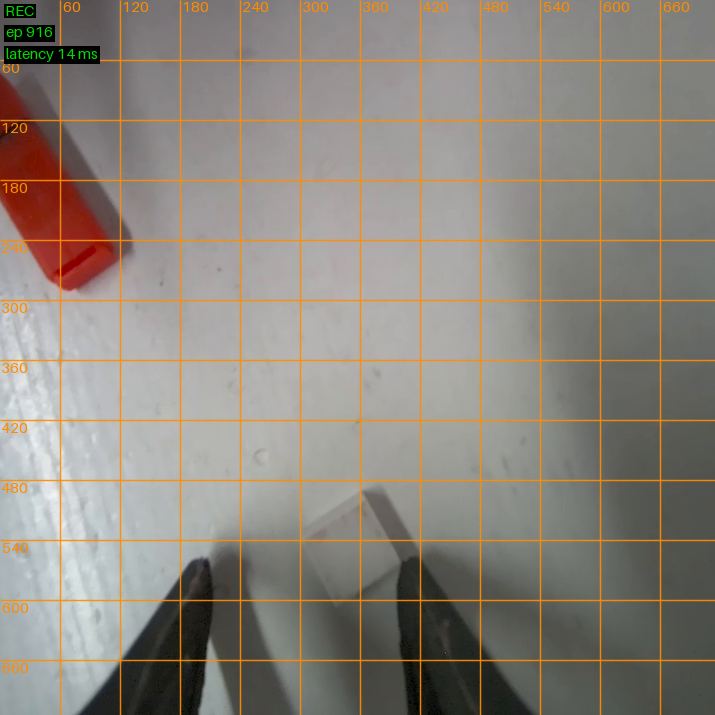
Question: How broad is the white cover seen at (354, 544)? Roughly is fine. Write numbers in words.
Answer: Two centimetres.

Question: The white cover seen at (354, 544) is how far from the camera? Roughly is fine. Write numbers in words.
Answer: Ten centimetres.

